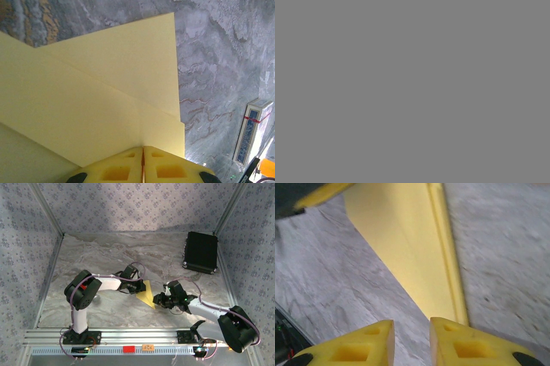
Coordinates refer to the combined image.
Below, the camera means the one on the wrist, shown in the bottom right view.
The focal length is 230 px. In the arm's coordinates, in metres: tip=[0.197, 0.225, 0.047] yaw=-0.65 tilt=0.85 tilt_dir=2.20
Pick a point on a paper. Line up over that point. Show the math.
Paper: at (398, 221)
Going straight down, the gripper lands at: (458, 303)
Offset right in the image ≈ -0.044 m
Offset up in the image ≈ 0.040 m
Image right, in the arm's axes = (cos(yaw), sin(yaw)) = (cos(-0.65), sin(-0.65)) = (0.796, -0.605)
Image up, in the arm's axes = (-sin(yaw), cos(yaw)) = (0.605, 0.796)
Move = offset right × image right + offset up × image up = -0.044 × (0.796, -0.605) + 0.040 × (0.605, 0.796) = (-0.011, 0.058) m
Goal = tip + move = (0.197, 0.225) + (-0.011, 0.058) = (0.186, 0.283) m
Length of the move = √((-0.011)² + 0.058²) = 0.059 m
Lined up before moving (within 0.02 m)? 0.059 ≥ 0.02, so no
